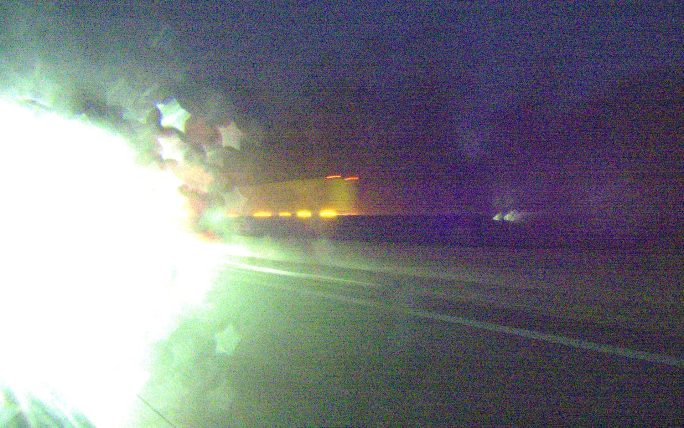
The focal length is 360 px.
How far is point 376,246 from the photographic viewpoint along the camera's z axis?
7584 mm

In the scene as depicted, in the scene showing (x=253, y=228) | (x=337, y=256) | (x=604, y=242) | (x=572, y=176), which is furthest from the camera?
(x=572, y=176)

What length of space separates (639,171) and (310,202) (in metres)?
25.6

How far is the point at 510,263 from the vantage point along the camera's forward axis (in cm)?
580

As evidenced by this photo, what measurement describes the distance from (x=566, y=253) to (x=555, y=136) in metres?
28.9

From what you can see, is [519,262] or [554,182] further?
[554,182]

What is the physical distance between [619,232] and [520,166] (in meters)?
29.5

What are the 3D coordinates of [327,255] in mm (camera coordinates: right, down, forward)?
(-226, 985, 8512)

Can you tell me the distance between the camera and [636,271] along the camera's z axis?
476 centimetres

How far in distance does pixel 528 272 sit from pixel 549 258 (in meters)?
0.37

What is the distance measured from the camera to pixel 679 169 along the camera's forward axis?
25.3 m

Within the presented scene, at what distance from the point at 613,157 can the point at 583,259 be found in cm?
2936

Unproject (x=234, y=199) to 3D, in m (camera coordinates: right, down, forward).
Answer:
(-11.40, -1.47, 39.70)

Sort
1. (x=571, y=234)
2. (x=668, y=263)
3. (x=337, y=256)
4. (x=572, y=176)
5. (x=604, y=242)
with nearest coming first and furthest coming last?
(x=668, y=263) → (x=604, y=242) → (x=571, y=234) → (x=337, y=256) → (x=572, y=176)

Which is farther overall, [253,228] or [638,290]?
[253,228]

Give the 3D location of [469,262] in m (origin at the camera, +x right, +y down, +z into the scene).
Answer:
(2.33, 0.85, 6.21)

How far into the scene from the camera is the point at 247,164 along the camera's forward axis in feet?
6.36

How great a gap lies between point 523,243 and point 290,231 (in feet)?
21.4

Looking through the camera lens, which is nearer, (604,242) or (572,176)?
(604,242)

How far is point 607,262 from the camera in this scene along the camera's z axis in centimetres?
496

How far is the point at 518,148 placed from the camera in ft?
103

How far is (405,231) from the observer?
331 inches

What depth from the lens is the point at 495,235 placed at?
270 inches
